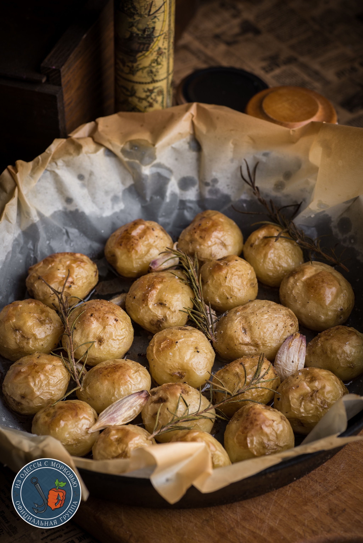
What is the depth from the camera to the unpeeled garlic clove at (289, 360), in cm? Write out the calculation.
Edge pixels: (293, 333), (287, 377)
True size across the line of sight ≈ 3.0 cm
Size in pixels = √((293 - 287)² + (377 - 333)²) = 44 px
Focal length ≈ 780 px
Distance from the camera = focal length · true size / size in pixels = 780 · 3.0 / 44 = 53.2 cm
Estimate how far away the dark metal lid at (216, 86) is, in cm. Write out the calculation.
Edge pixels: (183, 78), (266, 88)
True size across the line of sight ≈ 7.4 cm
Size in pixels = √((266 - 183)² + (88 - 78)²) = 84 px
Distance from the camera = focal length · true size / size in pixels = 780 · 7.4 / 84 = 68.7 cm
